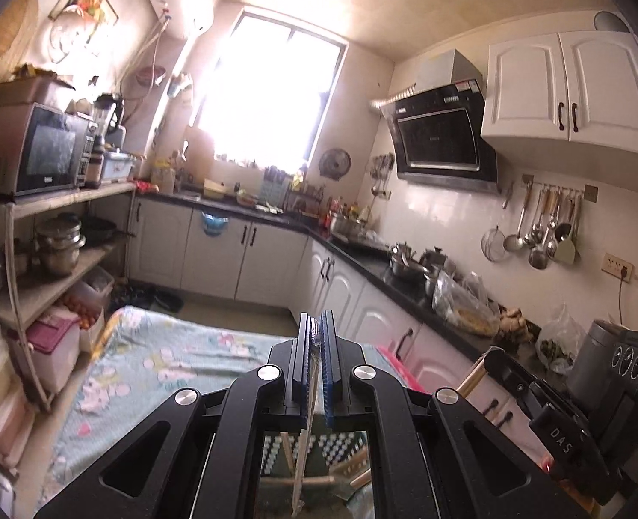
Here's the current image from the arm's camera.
closer to camera (the surface at [335, 449] vs the surface at [373, 51]): The surface at [335, 449].
measured distance the surface at [365, 123] to the surface at [373, 51]: 0.9 m.
nearest pick (the surface at [365, 123], the surface at [341, 309]): The surface at [341, 309].
the surface at [344, 465] / the surface at [203, 320] distance: 1.5 m.
distance the surface at [335, 449] to the surface at [194, 154]: 2.2 m.
the surface at [194, 154] camera range: 1.9 m.
depth of the surface at [203, 320]: 1.6 m.
the surface at [344, 465] camera range: 0.3 m.
